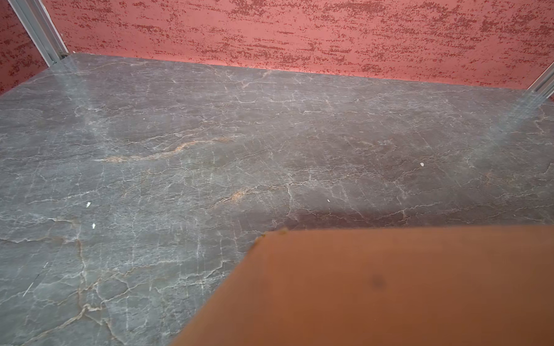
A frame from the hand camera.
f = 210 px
Of point (425, 173) and point (211, 186), the one farther from the camera is point (425, 173).
From the camera's viewpoint, the farther of point (190, 224) and point (84, 144) is point (84, 144).
The distance from the camera to point (116, 124) is 30.3 cm.
